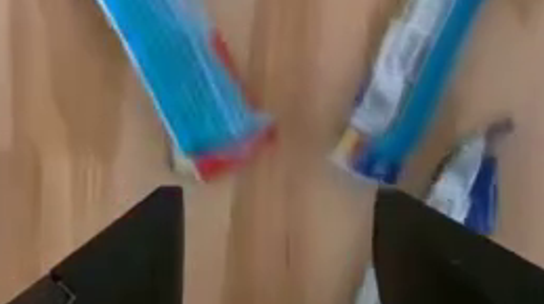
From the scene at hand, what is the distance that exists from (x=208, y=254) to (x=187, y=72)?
0.073 metres

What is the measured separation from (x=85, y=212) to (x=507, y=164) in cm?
17.5

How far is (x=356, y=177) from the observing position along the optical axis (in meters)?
0.274

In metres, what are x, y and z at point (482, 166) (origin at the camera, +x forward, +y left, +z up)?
(0.287, -0.085, -0.005)

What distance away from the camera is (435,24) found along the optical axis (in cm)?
25.6

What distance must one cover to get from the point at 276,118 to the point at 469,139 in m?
0.085

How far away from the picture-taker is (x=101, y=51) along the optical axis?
23.5 centimetres

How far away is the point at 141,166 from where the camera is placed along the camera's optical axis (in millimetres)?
246

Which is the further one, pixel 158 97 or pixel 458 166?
pixel 458 166

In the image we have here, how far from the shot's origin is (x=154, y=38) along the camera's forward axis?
0.717ft

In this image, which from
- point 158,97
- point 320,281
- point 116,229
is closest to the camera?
point 116,229

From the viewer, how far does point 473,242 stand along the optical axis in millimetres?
88

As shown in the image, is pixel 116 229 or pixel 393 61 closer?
pixel 116 229

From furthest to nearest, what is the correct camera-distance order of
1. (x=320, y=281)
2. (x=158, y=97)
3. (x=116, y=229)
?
(x=320, y=281) → (x=158, y=97) → (x=116, y=229)

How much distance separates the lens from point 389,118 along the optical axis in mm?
264

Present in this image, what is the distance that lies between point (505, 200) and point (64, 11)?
0.196m

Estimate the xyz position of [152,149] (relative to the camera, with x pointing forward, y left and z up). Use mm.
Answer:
(246, 44, 1)

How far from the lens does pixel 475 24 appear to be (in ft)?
0.920

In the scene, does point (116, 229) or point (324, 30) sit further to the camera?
point (324, 30)

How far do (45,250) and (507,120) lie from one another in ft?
0.632

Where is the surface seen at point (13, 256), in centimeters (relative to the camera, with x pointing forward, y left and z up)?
(23.5, 9.1, -3.7)

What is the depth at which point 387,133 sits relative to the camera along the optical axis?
0.874 ft

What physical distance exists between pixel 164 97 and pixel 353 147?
0.082 meters
